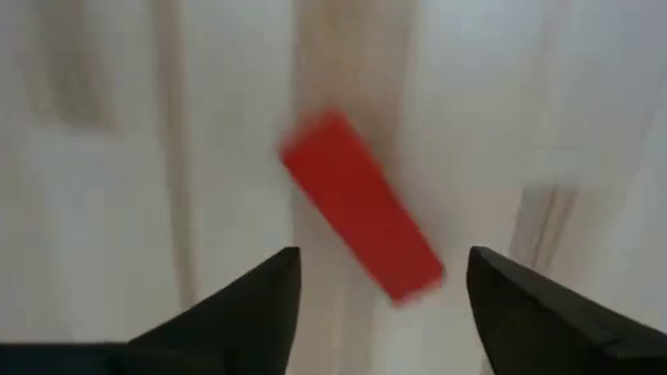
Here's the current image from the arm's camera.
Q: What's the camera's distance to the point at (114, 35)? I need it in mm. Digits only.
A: 126
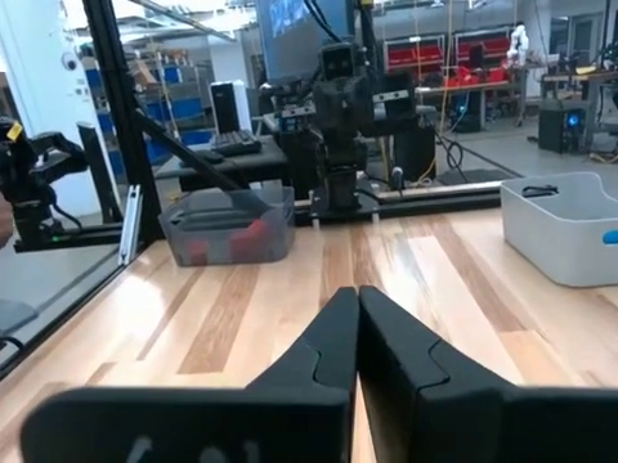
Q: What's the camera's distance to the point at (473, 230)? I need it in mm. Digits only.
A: 653
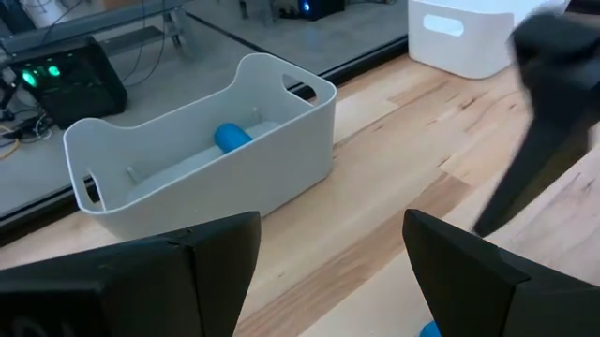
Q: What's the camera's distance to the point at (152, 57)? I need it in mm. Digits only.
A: 2823
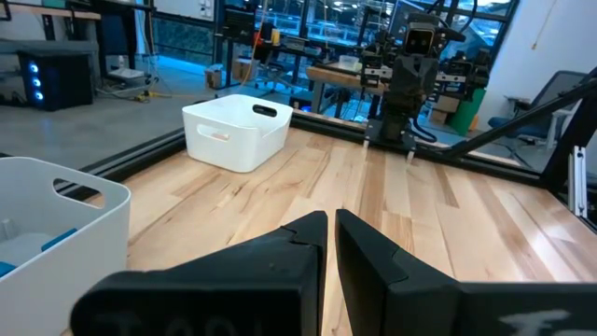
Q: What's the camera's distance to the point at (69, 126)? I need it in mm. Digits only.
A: 2421
